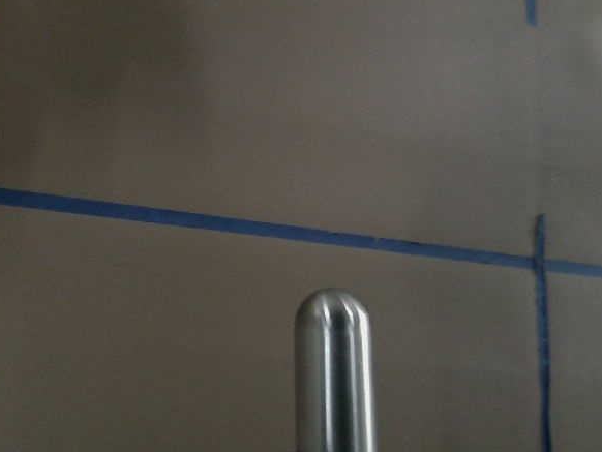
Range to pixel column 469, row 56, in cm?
38.1 cm
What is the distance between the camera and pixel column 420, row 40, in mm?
372 mm
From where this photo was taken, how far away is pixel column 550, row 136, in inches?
15.2 in
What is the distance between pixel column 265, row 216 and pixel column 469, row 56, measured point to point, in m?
0.212 m
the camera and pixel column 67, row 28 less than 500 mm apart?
yes
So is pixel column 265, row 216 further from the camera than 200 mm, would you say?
yes
